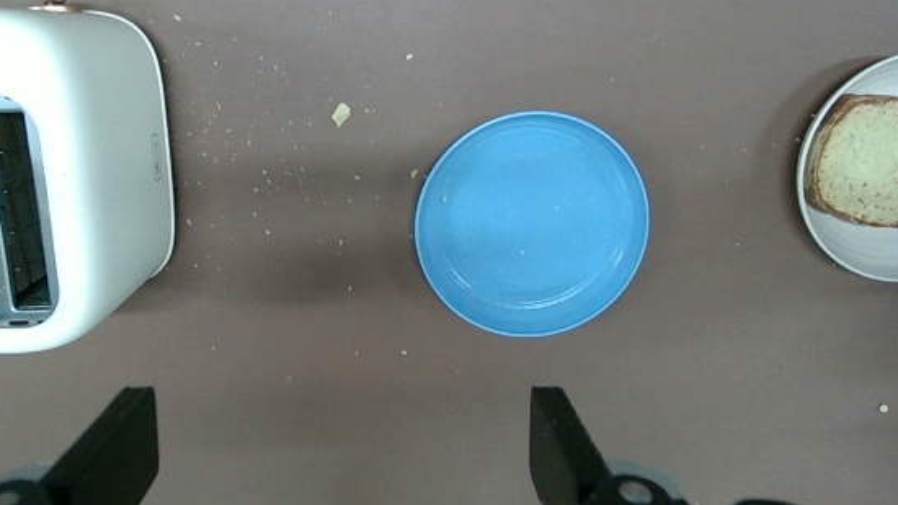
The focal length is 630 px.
width of the blue plate at column 531, row 234 in scene: 19.9 centimetres.
the blue plate at column 531, row 234 camera range: 55.7 centimetres.
the toaster at column 48, row 87 → the blue plate at column 531, row 234 length: 39.2 centimetres.
the toaster at column 48, row 87 depth: 38.0 centimetres.
